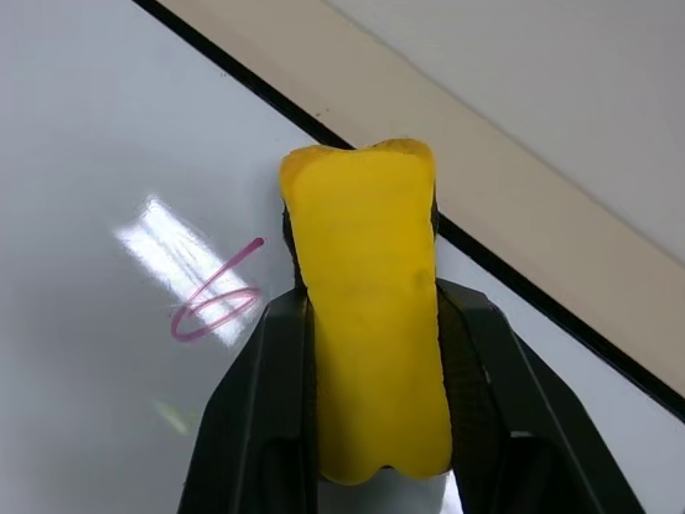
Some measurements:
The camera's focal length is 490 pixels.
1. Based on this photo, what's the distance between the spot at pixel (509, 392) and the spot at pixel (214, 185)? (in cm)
Best guess: 9.0 cm.
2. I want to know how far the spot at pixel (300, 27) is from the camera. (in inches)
Depth: 5.6 in.
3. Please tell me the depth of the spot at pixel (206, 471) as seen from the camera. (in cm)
It's roughly 6.0 cm from the lens.
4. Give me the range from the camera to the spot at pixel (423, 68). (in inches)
Close to 5.7 in.
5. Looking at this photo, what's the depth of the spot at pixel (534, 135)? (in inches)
5.6 in or so.
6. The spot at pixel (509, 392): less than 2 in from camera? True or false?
false
